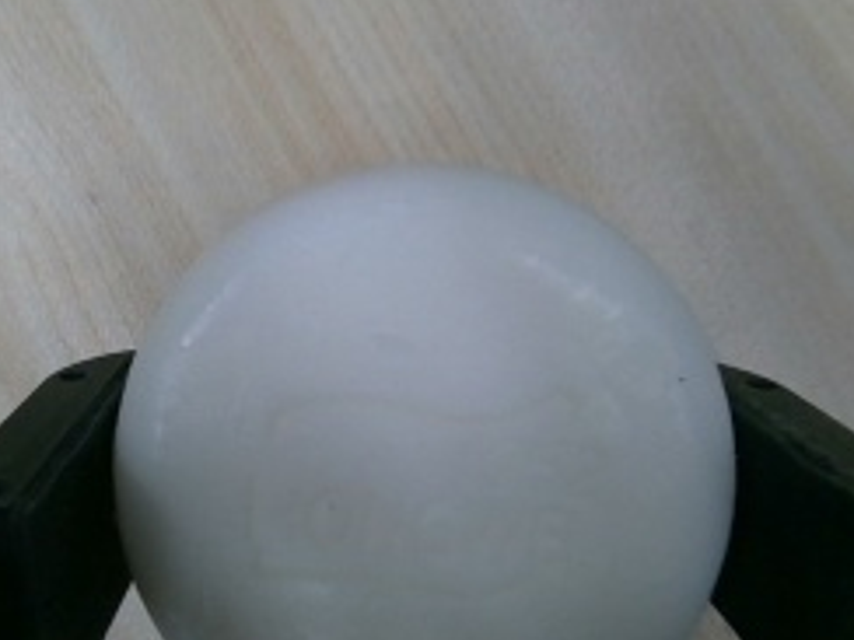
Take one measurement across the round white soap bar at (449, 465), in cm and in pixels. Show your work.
Physical size ≈ 5.7 cm
Edges: (117, 465), (729, 465)
Size in pixels = 729 - 117 = 612 px
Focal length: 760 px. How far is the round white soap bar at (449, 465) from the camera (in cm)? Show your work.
Depth = focal length × physical size / size in pixels = 760 × 5.7 / 612 = 7.1 cm
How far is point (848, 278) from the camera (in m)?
0.114
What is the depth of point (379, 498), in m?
0.066
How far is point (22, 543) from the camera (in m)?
0.064
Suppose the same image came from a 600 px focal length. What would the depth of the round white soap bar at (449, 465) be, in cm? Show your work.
Depth = focal length × physical size / size in pixels = 600 × 5.7 / 612 = 5.6 cm
